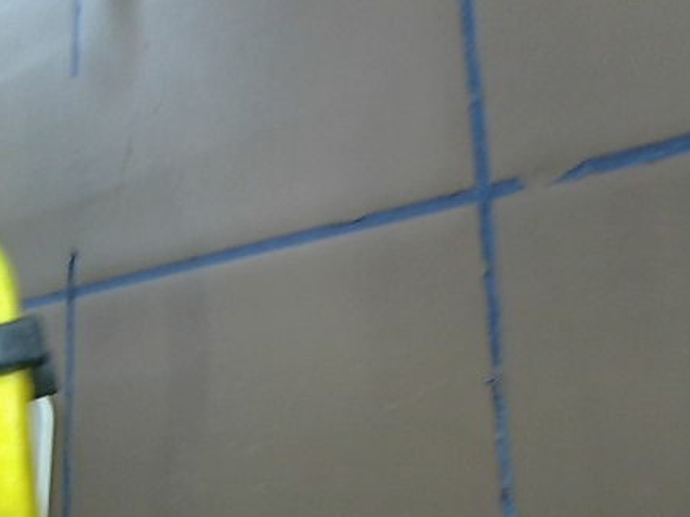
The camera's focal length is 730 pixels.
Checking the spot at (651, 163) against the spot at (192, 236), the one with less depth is the spot at (651, 163).
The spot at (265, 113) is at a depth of 0.56 m.
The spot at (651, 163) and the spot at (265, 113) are 0.29 m apart.
